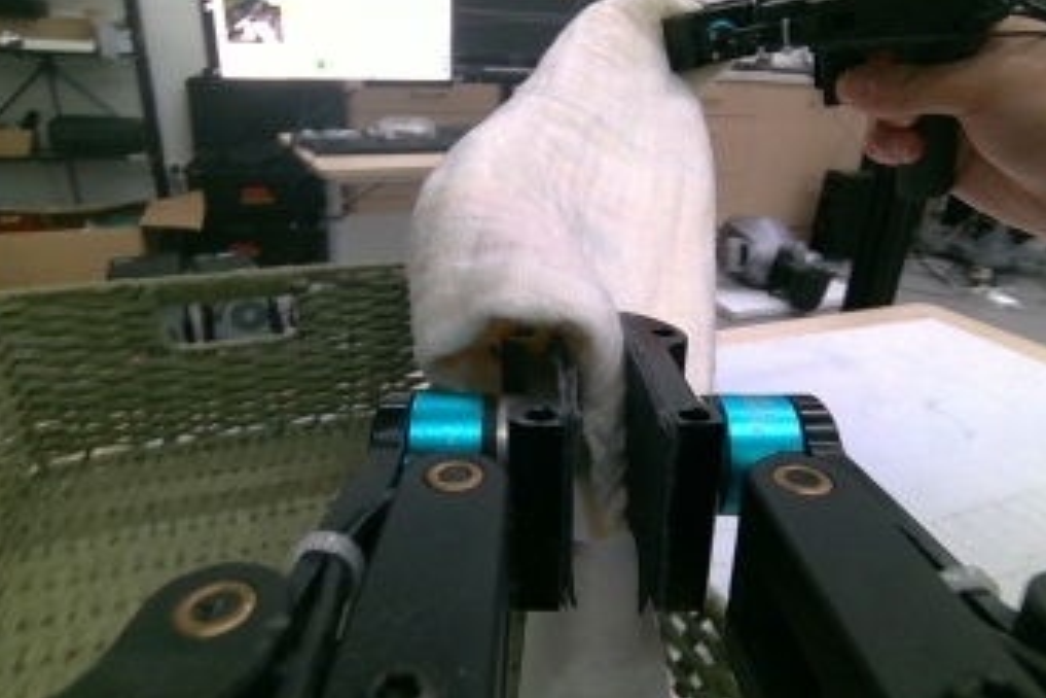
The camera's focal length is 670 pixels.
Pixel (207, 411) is 1.1 in above the table.
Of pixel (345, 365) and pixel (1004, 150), pixel (1004, 150) is higher.
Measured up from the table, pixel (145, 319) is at 3.8 in.
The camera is 10.4 in above the table.
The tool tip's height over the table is 8.3 in.
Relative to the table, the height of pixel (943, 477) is 0.0 in.
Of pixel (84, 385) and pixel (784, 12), pixel (784, 12) is higher.
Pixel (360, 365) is 2.0 in above the table.
